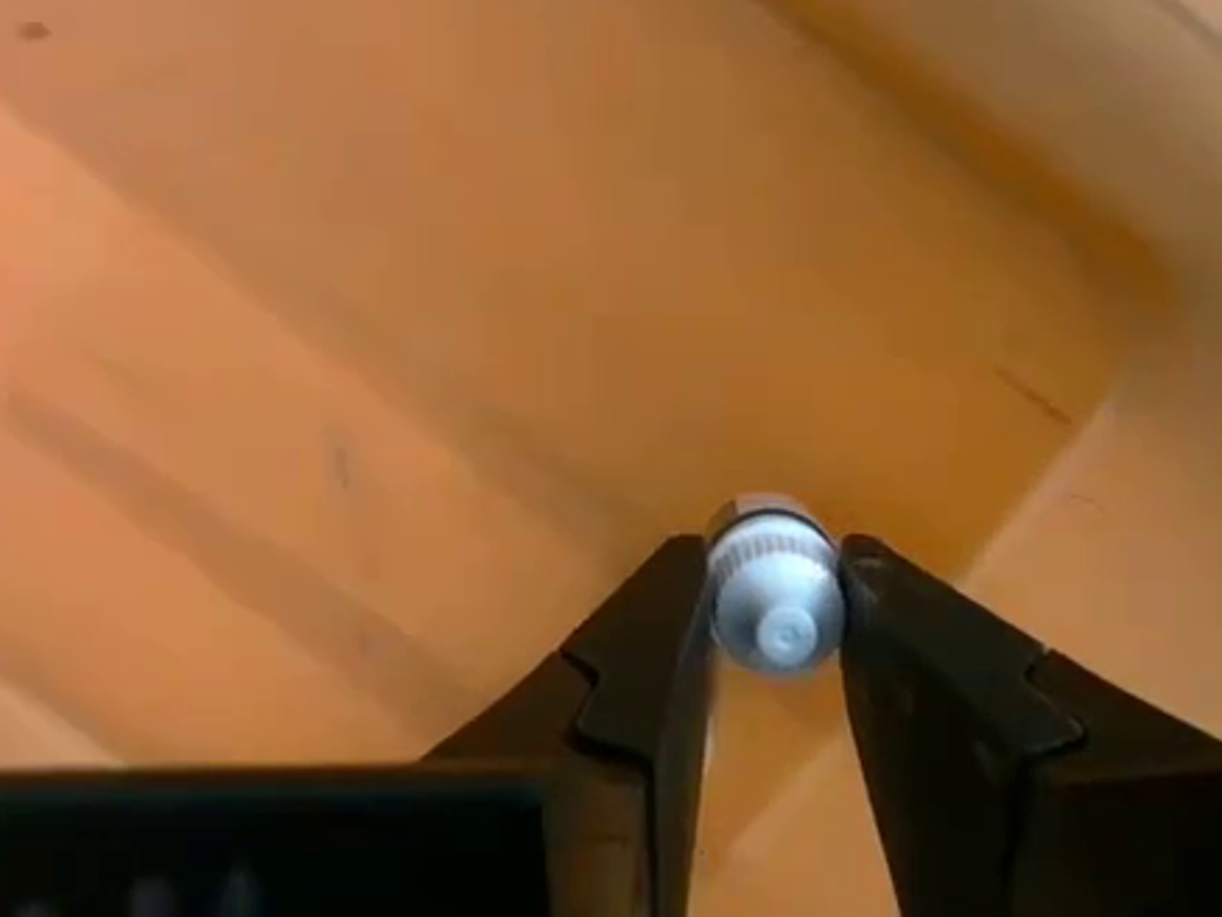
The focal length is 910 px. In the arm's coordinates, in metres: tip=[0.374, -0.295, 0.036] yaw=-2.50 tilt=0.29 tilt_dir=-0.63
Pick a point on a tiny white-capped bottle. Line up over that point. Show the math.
Tiny white-capped bottle: at (770, 585)
Going straight down, the gripper lands at: (777, 569)
Error right in the image: about -0.001 m
Error up in the image: about 0.002 m
Image right, in the arm's axes = (cos(yaw), sin(yaw)) = (cos(-2.50), sin(-2.50)) = (-0.801, -0.598)
Image up, in the arm's axes = (-sin(yaw), cos(yaw)) = (0.598, -0.801)
Move = error right * image right + error up * image up = -0.001 * (-0.801, -0.598) + 0.002 * (0.598, -0.801) = (0.002, -0.001) m
Target = tip + move = (0.374, -0.295) + (0.002, -0.001) = (0.376, -0.296) m
Distance to move = sqrt(0.002^2 + (-0.001)^2) = 0.002 m
Lined up before the move (within 0.02 m)? 0.002 < 0.02, so yes
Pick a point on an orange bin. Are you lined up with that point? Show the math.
Orange bin: at (345, 331)
Going straight down, the gripper lands at: (777, 569)
Error right in the image: about -0.070 m
Error up in the image: about 0.028 m
Image right, in the arm's axes = (cos(yaw), sin(yaw)) = (cos(-2.50), sin(-2.50)) = (-0.801, -0.598)
Image up, in the arm's axes = (-sin(yaw), cos(yaw)) = (0.598, -0.801)
Move = error right * image right + error up * image up = -0.070 * (-0.801, -0.598) + 0.028 * (0.598, -0.801) = (0.073, 0.019) m
Target = tip + move = (0.374, -0.295) + (0.073, 0.019) = (0.447, -0.276) m
Distance to move = sqrt(0.073^2 + 0.019^2) = 0.075 m
Lined up (within 0.02 m)? 0.075 >= 0.02, so no
